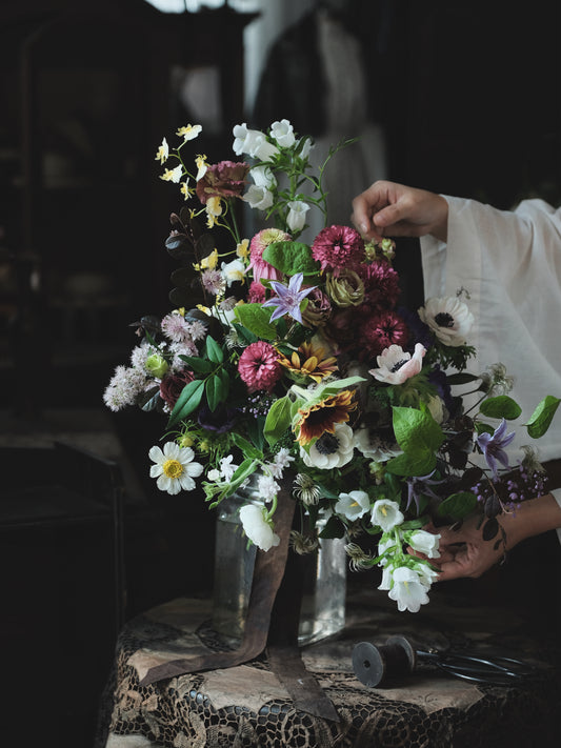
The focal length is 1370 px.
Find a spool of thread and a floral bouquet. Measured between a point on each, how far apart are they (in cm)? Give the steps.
Spool of thread: at (383, 661), depth ~ 143.1 cm
Floral bouquet: at (319, 372), depth ~ 134.2 cm
Offset in the image plane ~ 30.9 cm
Depth offset = 143.1 - 134.2 = 8.9 cm
Straight-line distance = sqrt(offset in the image plane**2 + depth offset**2) = sqrt(30.9**2 + 8.9**2) = 32.2 cm
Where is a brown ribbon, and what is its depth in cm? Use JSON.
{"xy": [268, 624], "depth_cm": 149.2}
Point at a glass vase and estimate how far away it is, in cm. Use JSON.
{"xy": [241, 575], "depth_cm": 154.3}
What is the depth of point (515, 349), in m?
1.695
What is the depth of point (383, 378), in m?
1.326
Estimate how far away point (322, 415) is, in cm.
130.9
